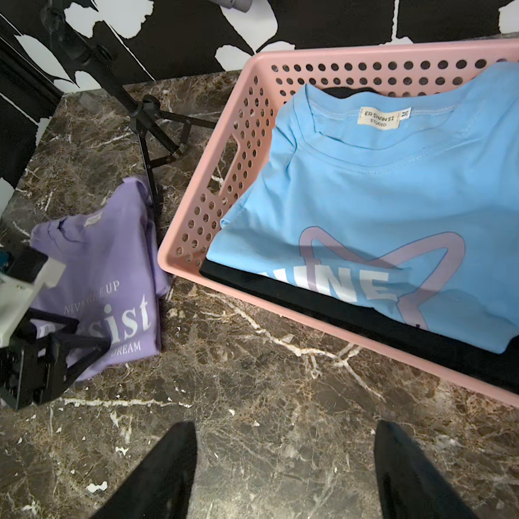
### Calculate the gripper-frame translation, excluding approach, that aligns the gripper with the light blue t-shirt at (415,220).
11.1cm right / 1.1cm up.

### For the next grasp on the black cloth at (514,370), shift left or shift right?
Right.

### How far past the fingertips, in the pointing direction, is the black cloth at (514,370)?
About 6.8cm.

### Give me the side offset to the small tripod at (90,60), measured from the fingertips.
19.9cm left.

### If I'm looking through this camera, how far away is the small tripod at (90,60)?
About 29.9cm.

### The small tripod at (90,60) - up or down from the gripper axis in the wrist image?
Up.

